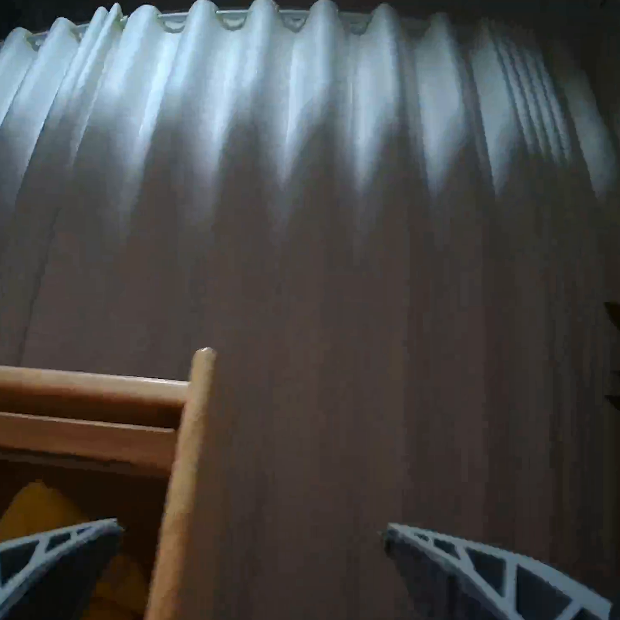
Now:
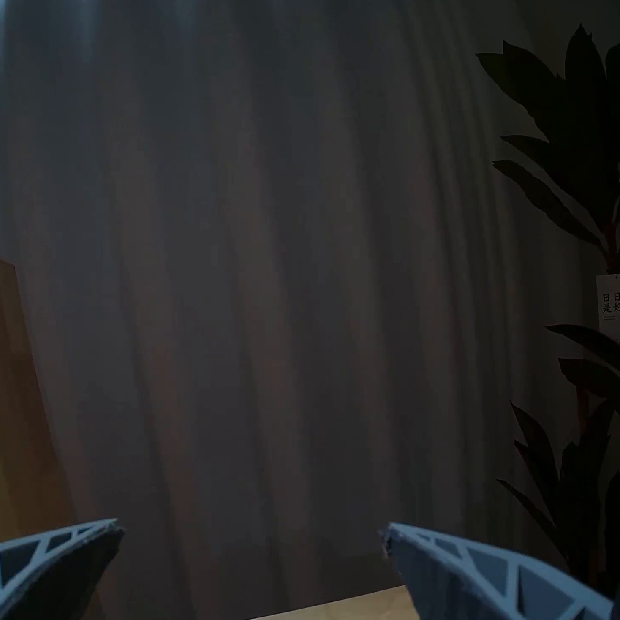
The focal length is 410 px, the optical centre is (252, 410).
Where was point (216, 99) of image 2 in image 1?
[375, 303]
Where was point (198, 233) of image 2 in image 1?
[337, 407]
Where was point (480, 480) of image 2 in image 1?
out of view
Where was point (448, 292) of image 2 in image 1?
[549, 502]
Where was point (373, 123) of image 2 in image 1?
[502, 345]
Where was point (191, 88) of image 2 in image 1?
[356, 289]
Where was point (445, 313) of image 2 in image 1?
[544, 522]
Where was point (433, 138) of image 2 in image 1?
[553, 364]
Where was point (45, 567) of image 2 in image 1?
on the gripper
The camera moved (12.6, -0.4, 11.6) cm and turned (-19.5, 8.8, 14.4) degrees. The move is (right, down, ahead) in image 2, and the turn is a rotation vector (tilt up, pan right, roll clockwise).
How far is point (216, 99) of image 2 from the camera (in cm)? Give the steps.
Match in image 1: (375, 303)
Lens distortion: too large to triangulate
Estimated depth ≈ 82.9 cm
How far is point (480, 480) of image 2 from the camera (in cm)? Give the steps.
Match in image 1: out of view, so can't triangulate
Estimated depth ≈ 104.3 cm
